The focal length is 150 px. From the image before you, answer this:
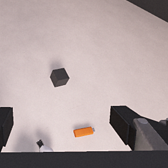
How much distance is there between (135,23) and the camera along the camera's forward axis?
2.389 feet

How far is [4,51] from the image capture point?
0.370 metres

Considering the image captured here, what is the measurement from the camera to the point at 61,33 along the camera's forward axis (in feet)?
1.637

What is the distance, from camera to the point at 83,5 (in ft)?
2.168

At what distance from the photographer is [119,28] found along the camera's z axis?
2.141 ft

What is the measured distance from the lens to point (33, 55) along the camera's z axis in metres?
0.404

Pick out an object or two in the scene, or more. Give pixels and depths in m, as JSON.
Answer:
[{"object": "plug", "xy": [83, 131], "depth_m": 0.341}, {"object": "block", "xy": [59, 77], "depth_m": 0.359}]

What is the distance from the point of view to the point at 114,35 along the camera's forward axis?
2.001 feet

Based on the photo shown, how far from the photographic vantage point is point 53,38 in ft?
1.549
